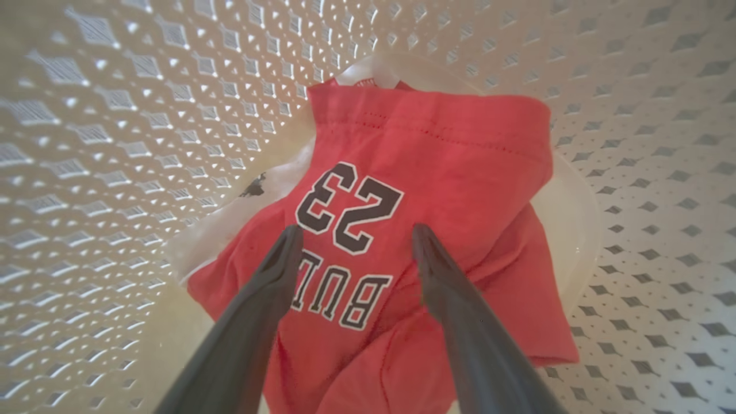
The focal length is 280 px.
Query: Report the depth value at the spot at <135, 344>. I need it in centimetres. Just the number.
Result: 14
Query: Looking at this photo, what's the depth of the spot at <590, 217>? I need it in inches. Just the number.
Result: 5
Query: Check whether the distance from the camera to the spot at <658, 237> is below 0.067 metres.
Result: no
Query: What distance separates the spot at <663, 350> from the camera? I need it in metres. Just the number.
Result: 0.10
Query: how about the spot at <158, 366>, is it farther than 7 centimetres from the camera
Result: yes
